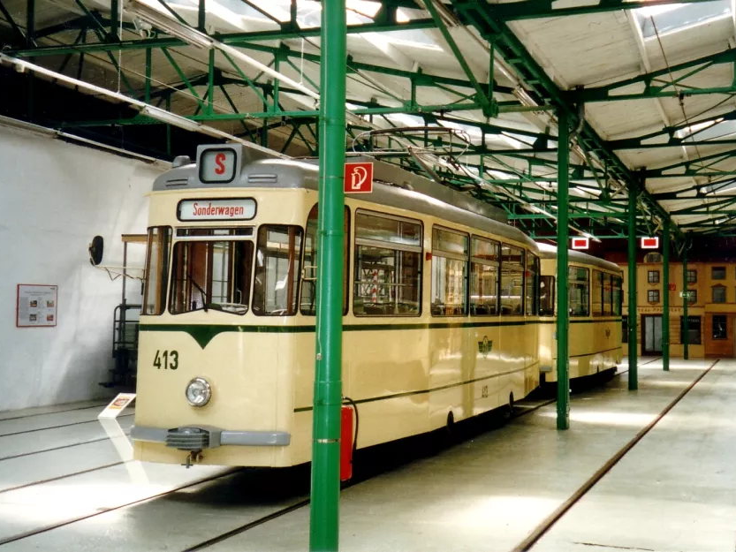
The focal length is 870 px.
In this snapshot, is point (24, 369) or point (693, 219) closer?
point (24, 369)

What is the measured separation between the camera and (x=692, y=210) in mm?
26803

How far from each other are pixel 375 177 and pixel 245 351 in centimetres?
236

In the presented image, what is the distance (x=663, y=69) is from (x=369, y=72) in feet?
14.7

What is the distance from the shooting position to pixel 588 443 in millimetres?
10893

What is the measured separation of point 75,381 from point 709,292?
2895 centimetres

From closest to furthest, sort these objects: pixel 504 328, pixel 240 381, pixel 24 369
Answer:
pixel 240 381, pixel 504 328, pixel 24 369

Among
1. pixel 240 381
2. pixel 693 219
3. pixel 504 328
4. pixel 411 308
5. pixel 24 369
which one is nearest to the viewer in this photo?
pixel 240 381

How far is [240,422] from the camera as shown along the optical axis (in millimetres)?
6901

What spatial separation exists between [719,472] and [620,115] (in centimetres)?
758

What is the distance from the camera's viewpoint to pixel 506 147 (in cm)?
1860

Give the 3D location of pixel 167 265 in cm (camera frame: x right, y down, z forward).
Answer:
(-168, -9, 733)

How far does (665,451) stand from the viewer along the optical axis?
10343 mm

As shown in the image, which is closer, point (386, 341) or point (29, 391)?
point (386, 341)

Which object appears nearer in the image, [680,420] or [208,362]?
[208,362]

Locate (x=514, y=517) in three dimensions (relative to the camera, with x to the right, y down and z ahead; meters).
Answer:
(1.15, 1.89, 6.80)

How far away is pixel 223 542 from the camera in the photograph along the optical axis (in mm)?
5991

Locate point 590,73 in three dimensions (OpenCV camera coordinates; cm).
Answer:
(315, -287, 1230)

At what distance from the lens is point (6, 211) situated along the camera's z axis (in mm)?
13468

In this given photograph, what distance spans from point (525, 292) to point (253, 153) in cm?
636

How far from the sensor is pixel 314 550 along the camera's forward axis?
16.9 ft

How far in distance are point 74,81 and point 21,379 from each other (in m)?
5.54

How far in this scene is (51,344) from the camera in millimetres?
14495
